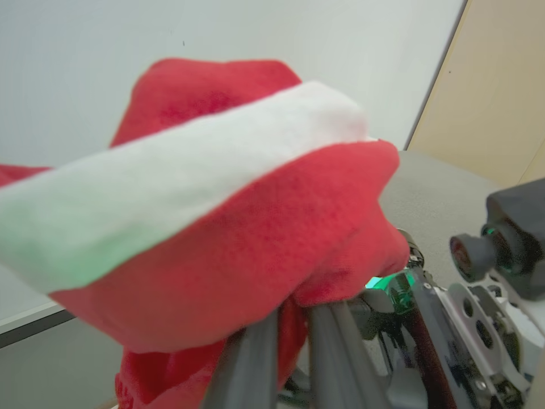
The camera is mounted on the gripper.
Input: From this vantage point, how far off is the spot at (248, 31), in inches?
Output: 25.4 in
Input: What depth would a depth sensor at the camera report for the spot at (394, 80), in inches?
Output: 47.2 in
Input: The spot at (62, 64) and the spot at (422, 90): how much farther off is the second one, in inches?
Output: 38.3 in
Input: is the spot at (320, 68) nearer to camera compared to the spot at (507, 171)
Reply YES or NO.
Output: YES
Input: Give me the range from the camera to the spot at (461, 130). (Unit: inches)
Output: 46.9 in
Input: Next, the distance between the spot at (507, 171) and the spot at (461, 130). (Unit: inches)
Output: 13.5 in
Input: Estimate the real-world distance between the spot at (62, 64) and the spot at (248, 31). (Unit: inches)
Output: 15.1 in
